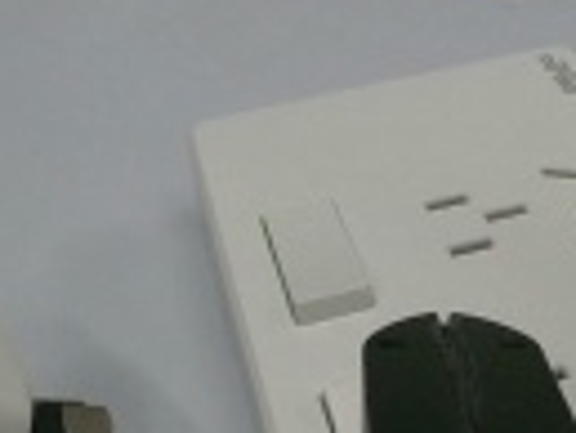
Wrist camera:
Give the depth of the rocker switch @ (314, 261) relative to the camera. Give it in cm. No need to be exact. 17 centimetres
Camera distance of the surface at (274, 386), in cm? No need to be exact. 15 centimetres
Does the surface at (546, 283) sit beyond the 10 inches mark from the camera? no
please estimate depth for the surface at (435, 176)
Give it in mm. 184 millimetres
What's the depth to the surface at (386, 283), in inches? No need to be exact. 6 inches
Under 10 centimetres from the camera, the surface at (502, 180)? no
